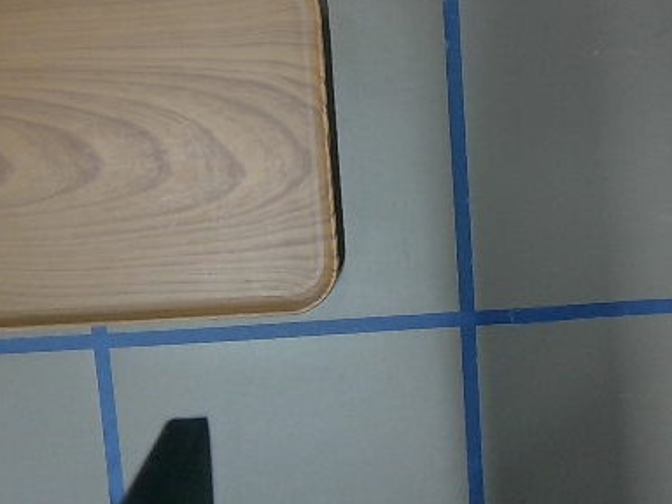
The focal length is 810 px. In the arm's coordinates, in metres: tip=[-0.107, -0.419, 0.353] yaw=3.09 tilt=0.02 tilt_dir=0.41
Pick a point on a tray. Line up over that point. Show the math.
Tray: at (79, 149)
Spot straight below the gripper: (417, 171)
Error right in the image ≈ -0.215 m
Error up in the image ≈ 0.015 m
Image right, in the arm's axes = (cos(yaw), sin(yaw)) = (cos(3.09), sin(3.09)) = (-0.999, 0.052)
Image up, in the arm's axes = (-sin(yaw), cos(yaw)) = (-0.052, -0.999)
Move = error right × image right + error up × image up = -0.215 × (-0.999, 0.052) + 0.015 × (-0.052, -0.999) = (0.214, -0.026) m
New position = tip + move = (-0.107, -0.419) + (0.214, -0.026) = (0.107, -0.445) m
Distance to move = √(0.214² + (-0.026)²) = 0.216 m
Lined up before the move (within 0.02 m)? 0.216 ≥ 0.02, so no
